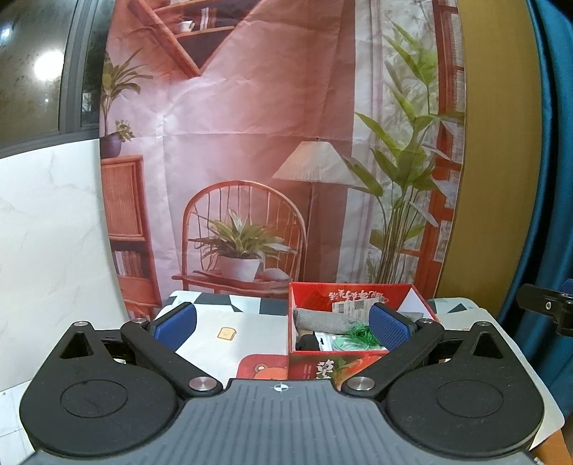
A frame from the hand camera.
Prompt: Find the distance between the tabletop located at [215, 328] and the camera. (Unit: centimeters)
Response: 62.0 centimetres.

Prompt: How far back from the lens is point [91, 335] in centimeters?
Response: 7.4 centimetres.

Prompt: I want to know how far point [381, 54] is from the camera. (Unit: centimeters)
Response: 60.4 centimetres.

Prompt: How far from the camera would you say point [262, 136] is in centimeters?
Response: 71.8 centimetres.

